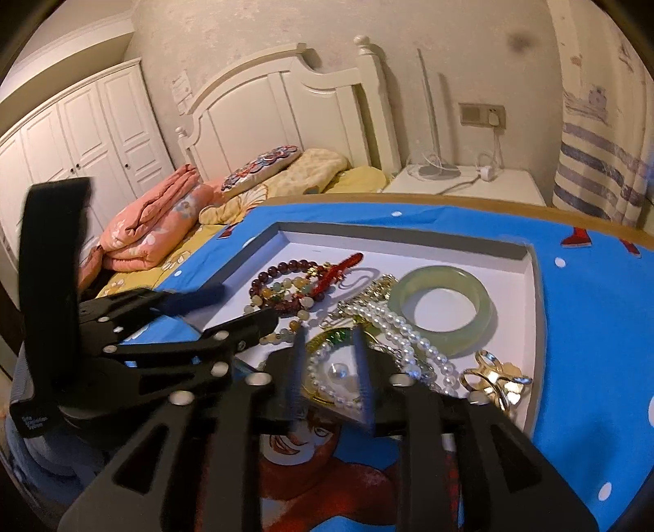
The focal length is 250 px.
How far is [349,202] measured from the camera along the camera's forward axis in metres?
0.365

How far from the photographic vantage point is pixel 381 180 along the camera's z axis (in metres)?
0.857

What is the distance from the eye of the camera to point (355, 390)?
150 millimetres

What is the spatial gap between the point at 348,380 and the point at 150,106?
8.334 feet

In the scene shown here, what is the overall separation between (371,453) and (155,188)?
1.360m

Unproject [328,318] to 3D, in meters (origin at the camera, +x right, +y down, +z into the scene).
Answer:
(0.000, 0.039, 0.205)

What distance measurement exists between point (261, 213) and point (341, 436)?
389 millimetres

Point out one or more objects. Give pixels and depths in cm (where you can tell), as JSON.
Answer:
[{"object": "nightstand", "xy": [463, 185], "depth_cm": 65.9}, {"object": "multicolour stone bead string", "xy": [303, 305]}, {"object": "blue cartoon-print cloth", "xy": [593, 368]}, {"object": "shallow grey-rimmed tray", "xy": [531, 295], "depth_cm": 14.2}, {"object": "dark red bead bracelet", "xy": [267, 274]}, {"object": "pearl strand", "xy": [405, 327]}]

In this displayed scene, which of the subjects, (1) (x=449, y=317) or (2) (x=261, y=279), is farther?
(2) (x=261, y=279)

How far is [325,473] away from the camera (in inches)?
4.33

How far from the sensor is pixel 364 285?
22.5cm

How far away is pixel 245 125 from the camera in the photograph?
1149mm

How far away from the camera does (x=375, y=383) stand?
77 millimetres

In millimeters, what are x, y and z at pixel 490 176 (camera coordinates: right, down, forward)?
(522, -304, 652)

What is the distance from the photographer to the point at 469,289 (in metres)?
0.174

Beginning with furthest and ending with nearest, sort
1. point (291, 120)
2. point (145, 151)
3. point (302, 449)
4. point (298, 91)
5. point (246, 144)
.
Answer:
point (145, 151)
point (246, 144)
point (291, 120)
point (298, 91)
point (302, 449)

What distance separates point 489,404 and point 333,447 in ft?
0.334

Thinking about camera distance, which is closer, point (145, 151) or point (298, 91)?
point (298, 91)
